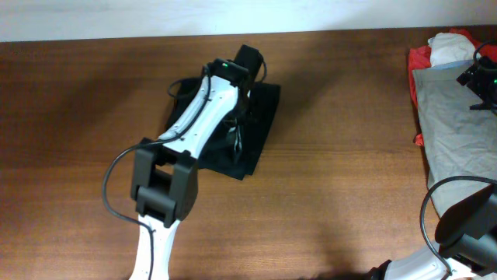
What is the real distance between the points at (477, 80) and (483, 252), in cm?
39.0
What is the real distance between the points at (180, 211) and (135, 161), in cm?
10.2
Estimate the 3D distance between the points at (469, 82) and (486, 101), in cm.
6.7
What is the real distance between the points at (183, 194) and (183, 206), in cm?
2.7
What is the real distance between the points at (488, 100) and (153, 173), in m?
0.614
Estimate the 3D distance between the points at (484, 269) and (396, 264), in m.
0.196
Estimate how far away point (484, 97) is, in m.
0.672
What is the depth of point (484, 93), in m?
0.672
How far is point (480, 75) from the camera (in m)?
0.711
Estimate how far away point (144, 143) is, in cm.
52.7
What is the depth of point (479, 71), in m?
0.711
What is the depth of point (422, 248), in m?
0.602
